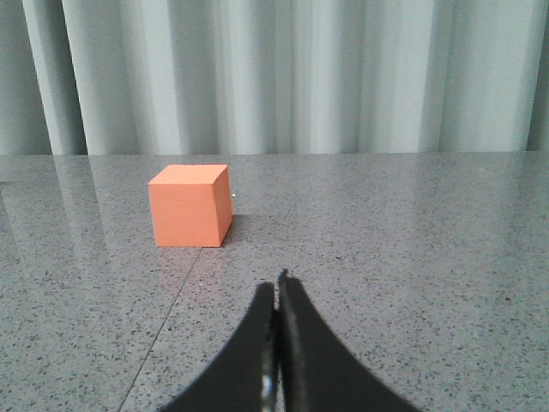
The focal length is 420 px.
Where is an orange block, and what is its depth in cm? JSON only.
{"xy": [190, 205], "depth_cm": 37.6}
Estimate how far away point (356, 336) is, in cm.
26.6
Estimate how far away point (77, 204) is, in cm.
50.0
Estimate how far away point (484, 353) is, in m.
0.25
